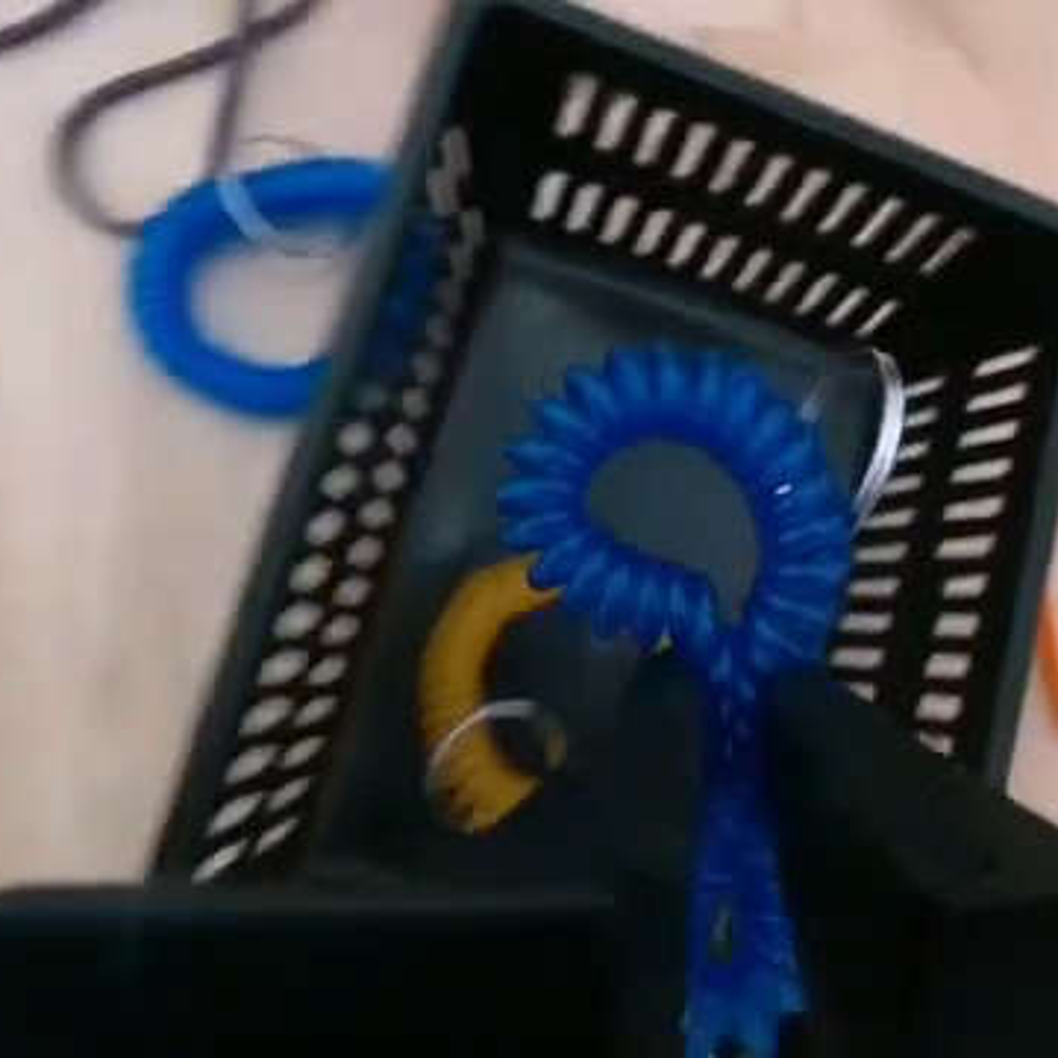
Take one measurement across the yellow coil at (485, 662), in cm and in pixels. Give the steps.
Real size ≈ 4.8 cm
Opposite edges: (467, 830), (497, 564)
Size in the image = √((497 - 467)² + (830 - 564)²) = 268 px
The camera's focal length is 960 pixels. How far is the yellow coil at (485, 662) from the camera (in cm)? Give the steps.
Distance = focal length × real size / size in the image = 960 × 4.8 / 268 = 17.2 cm
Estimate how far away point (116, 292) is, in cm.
17.2
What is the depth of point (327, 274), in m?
0.181
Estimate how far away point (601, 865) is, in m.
0.060
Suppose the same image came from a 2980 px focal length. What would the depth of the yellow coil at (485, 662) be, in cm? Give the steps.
Distance = focal length × real size / size in the image = 2980 × 4.8 / 268 = 53.4 cm
